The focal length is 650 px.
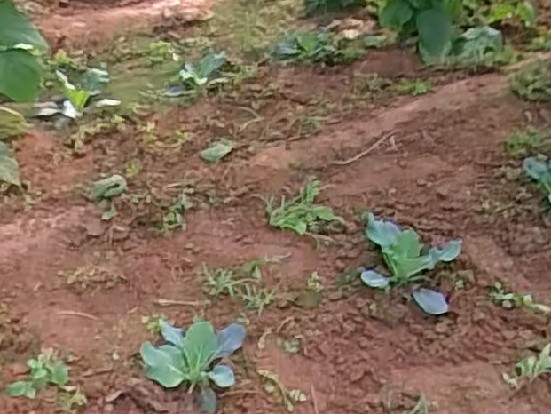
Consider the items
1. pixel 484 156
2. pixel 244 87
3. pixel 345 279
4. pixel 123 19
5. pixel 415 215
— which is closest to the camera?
pixel 345 279

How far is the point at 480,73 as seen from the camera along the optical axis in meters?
2.22

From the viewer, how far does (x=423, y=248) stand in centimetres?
152.9

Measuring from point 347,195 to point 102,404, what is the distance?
848 mm

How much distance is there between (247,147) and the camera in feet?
6.14

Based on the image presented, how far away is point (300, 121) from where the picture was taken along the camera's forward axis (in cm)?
196.0

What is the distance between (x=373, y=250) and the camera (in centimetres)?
156.6

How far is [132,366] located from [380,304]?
1.823 ft

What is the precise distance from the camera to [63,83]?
219.8 centimetres

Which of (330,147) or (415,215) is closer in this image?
(415,215)

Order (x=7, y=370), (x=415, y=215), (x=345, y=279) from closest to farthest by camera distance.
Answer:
(x=7, y=370), (x=345, y=279), (x=415, y=215)

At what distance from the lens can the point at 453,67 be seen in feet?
7.42

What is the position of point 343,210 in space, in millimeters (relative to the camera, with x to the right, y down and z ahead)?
(178, 8, 1685)

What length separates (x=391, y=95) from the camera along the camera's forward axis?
84.18 inches

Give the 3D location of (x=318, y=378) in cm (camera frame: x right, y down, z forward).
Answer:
(8.7, 35.0, 132.8)

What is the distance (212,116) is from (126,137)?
281mm

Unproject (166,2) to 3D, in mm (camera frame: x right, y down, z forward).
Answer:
(-441, -827, 2617)

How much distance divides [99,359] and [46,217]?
45.5 centimetres

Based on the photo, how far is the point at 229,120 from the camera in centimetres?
204.9

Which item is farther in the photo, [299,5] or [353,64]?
[299,5]

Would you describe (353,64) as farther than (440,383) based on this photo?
Yes

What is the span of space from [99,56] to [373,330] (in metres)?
1.60

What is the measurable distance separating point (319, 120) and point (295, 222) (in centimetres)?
44.9
